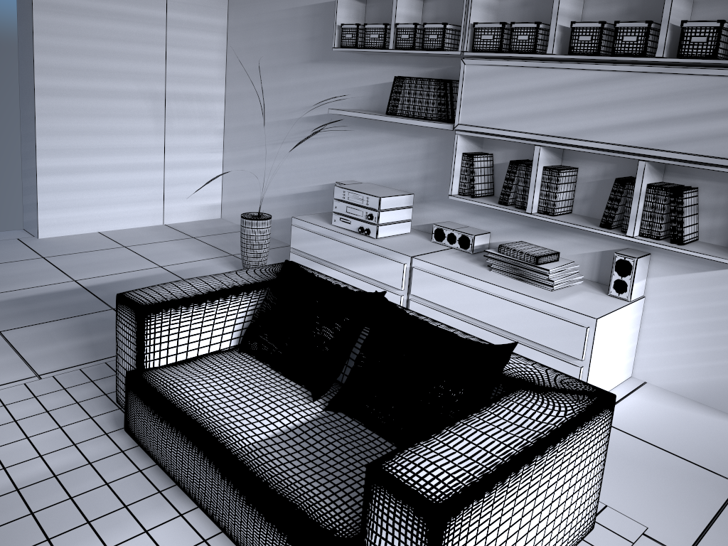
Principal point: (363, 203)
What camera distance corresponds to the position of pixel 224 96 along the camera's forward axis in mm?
5919

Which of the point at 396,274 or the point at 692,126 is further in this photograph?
the point at 396,274

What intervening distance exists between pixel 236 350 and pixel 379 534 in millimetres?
1293

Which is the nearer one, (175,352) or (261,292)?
(175,352)

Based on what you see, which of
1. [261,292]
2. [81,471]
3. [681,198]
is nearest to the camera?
[81,471]

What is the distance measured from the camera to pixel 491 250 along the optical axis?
3.52m

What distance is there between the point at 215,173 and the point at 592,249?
3754mm

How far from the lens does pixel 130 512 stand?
2043 millimetres

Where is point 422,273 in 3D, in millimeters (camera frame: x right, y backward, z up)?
(335, -3575, -400)

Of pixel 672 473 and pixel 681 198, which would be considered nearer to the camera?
pixel 672 473

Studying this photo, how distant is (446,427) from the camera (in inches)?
66.1

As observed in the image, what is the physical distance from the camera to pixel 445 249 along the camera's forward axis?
3883 mm

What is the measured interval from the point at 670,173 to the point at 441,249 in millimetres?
1369

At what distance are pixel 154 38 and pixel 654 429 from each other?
467cm

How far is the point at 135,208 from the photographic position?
5515 mm

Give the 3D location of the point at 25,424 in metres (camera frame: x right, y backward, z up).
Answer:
(-1.34, -2.48, -0.88)

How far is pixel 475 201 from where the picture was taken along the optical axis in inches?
143

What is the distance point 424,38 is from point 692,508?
273 cm

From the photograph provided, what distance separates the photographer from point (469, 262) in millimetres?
3630

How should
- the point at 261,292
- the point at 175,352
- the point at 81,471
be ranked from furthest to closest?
1. the point at 261,292
2. the point at 175,352
3. the point at 81,471

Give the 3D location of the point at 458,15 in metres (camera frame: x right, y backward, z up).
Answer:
(0.59, -3.95, 1.19)

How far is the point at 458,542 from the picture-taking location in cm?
141

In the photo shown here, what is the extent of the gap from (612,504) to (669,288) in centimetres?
128
